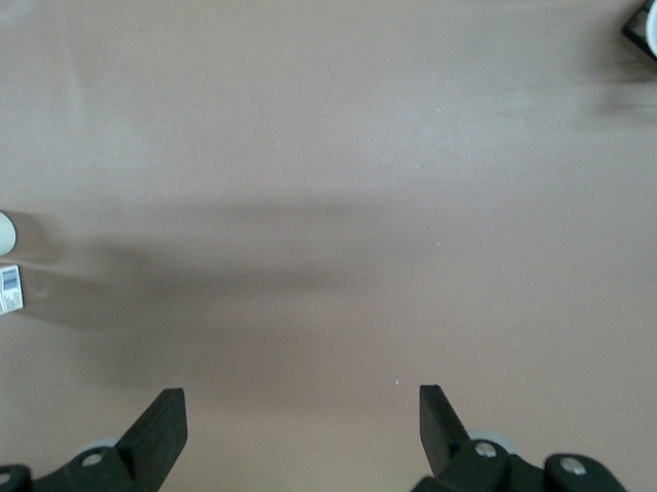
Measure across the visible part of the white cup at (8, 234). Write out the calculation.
Physical size ~ 5.3 cm
Endpoints: (8, 218), (8, 252)
Size in the image = 252 - 218 = 34 px
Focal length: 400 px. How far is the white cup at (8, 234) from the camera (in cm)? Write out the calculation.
Depth = focal length * physical size / size in the image = 400 * 5.3 / 34 = 62.4 cm
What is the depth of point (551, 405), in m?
0.588
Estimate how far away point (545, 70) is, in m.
0.497
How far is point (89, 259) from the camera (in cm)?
62.2
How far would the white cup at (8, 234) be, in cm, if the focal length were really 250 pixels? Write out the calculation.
Depth = focal length * physical size / size in the image = 250 * 5.3 / 34 = 39.0 cm
